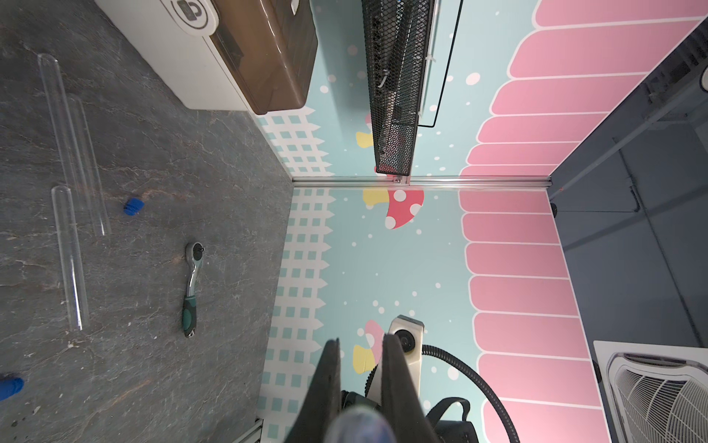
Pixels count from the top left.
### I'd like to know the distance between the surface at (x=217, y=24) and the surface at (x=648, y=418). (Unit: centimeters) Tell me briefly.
Roughly 278.1 centimeters.

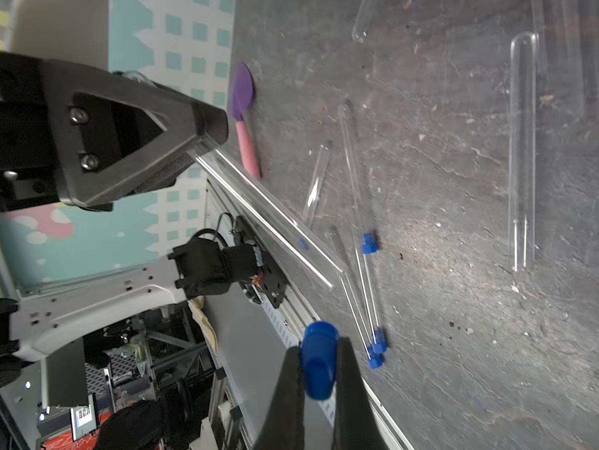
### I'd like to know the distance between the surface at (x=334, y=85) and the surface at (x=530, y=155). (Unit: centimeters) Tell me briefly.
Roughly 21.9 centimeters.

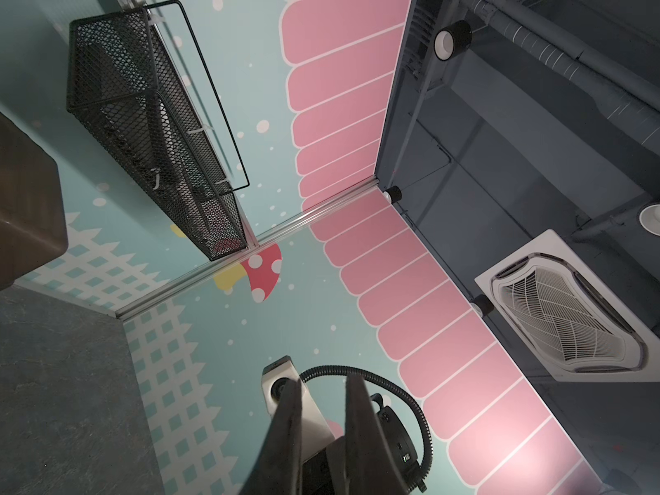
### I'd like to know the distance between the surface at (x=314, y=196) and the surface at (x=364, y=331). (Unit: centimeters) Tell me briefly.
Roughly 44.2 centimeters.

